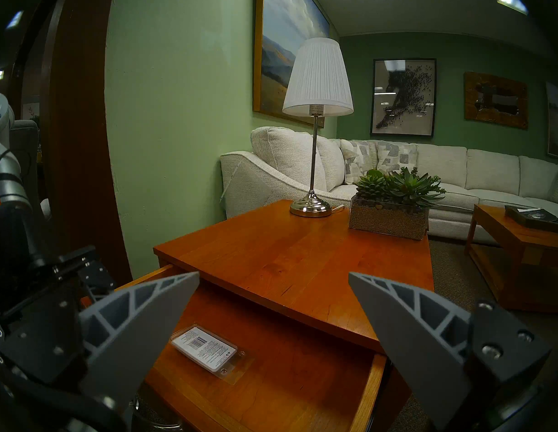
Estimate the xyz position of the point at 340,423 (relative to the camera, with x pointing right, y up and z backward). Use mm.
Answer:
(79, -265, -237)

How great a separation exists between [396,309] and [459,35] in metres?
3.847

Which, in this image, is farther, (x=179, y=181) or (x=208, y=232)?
(x=179, y=181)

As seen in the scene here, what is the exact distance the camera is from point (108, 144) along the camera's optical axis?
669 millimetres

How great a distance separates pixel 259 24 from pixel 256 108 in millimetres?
524

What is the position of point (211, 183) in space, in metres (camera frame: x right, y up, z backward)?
(-0.350, 0.169, -1.124)

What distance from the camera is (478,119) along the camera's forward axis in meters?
2.311

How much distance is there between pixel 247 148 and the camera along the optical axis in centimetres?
134.4

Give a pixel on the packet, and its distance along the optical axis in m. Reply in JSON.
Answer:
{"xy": [207, 350], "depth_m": 0.331}

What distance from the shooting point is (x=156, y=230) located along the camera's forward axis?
890mm

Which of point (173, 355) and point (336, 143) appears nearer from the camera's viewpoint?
point (173, 355)

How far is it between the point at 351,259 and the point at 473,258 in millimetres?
1854

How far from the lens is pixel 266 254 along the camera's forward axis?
1.560 ft

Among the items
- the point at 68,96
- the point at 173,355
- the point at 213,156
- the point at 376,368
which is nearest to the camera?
the point at 376,368

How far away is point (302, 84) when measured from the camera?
61.7cm

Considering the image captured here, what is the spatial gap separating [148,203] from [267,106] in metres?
0.988

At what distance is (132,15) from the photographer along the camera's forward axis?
604mm

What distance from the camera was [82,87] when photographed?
511 millimetres
